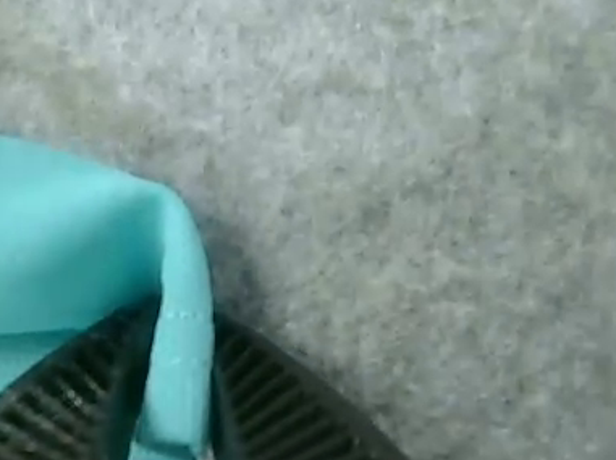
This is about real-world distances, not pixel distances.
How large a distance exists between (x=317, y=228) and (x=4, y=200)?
4.9 cm

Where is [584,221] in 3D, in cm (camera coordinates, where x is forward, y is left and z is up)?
(11.4, -4.0, 0.1)

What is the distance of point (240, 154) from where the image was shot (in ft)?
0.378

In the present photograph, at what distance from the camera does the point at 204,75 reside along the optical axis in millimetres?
114

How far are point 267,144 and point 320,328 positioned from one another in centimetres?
3.1

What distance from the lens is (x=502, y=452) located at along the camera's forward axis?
0.119 meters

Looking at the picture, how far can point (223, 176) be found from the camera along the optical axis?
11.6cm

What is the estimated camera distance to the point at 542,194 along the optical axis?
114mm

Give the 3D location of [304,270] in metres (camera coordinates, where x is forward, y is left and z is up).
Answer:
(0.117, 0.001, -0.006)

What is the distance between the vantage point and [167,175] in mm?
116

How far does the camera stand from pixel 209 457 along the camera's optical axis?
12.1cm

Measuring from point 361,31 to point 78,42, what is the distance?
0.146 feet

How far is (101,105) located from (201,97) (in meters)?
0.017

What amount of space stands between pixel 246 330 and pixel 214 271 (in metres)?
0.011

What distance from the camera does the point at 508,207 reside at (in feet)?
0.376

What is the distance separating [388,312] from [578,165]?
35 millimetres

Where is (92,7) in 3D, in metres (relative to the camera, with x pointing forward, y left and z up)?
(0.113, 0.034, 0.036)

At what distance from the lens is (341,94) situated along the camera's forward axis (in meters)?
0.113
